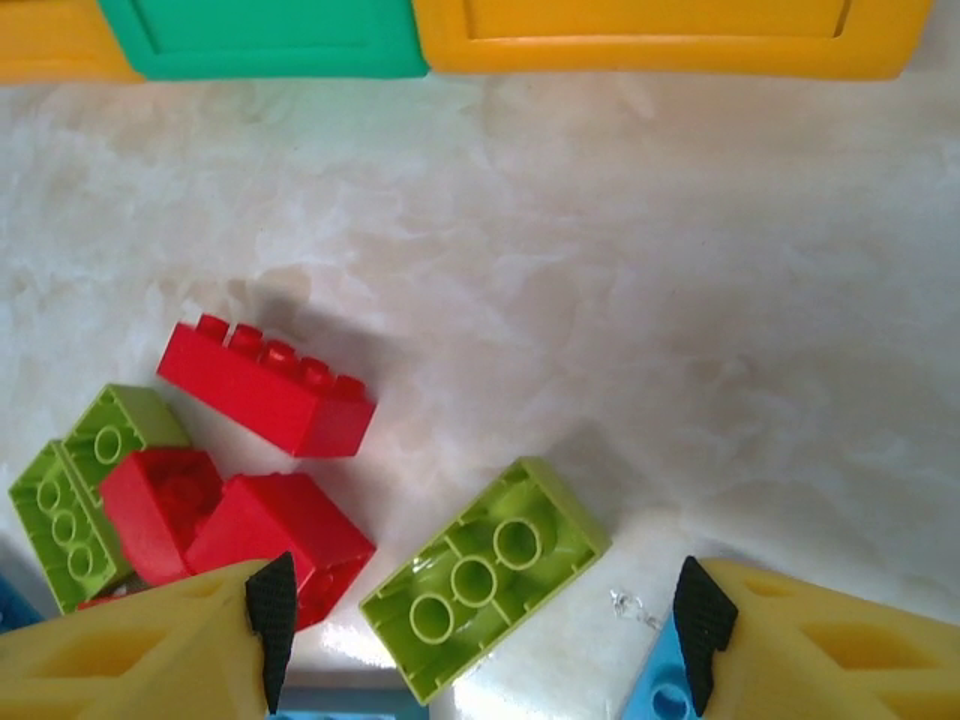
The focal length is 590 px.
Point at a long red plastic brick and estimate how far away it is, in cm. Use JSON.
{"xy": [311, 411], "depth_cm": 16.8}
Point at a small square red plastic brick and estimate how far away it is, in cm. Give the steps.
Pixel: (267, 516)
Opposite edges: (220, 506), (352, 581)
Size in pixels = sqrt((352 - 220)^2 + (581 - 506)^2) = 152 px
Real size: about 4.7 cm
Distance from the camera = focal length * real size / size in pixels = 590 * 4.7 / 152 = 18.2 cm
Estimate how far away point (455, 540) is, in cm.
16.0
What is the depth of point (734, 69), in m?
0.14
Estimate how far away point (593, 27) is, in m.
0.15
